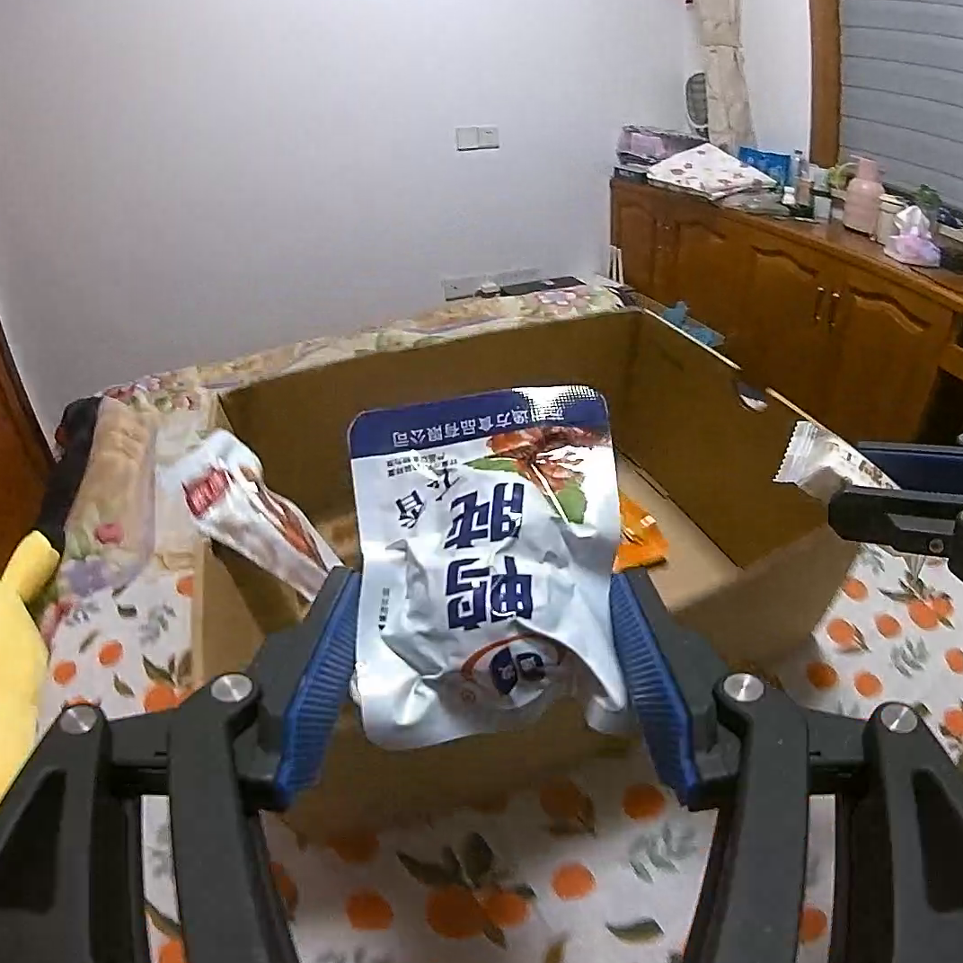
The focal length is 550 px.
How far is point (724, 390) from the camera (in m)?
0.323
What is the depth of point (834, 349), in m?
1.329
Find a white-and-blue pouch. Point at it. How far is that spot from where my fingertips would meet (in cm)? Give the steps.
Where the fingertips would meet: at (492, 581), depth: about 13.1 cm
White-and-blue pouch: at (487, 550), depth: about 11.6 cm
Ahead = object depth - fingertip depth = 11.6 - 13.1 = -1.5 cm
Right of the fingertips: about -0.1 cm
Down from the fingertips: about -1.1 cm
Total distance = sqrt(ahead^2 + right^2 + down^2) = sqrt((-1.5)^2 + (-0.1)^2 + (-1.1)^2) = 1.9 cm
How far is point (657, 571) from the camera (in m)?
0.339
